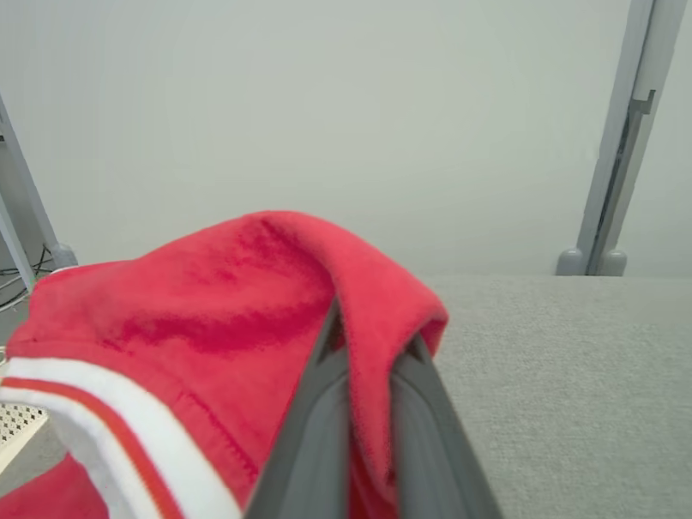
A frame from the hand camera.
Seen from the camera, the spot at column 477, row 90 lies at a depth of 61.4 centimetres.
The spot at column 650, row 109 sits 58.6 centimetres from the camera.
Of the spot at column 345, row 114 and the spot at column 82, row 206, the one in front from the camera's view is the spot at column 345, row 114.
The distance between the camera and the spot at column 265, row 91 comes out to 66.0 centimetres.
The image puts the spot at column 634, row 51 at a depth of 55.9 centimetres.
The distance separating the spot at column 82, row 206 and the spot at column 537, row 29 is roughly 81.8 centimetres.
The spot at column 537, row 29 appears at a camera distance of 56.5 centimetres.
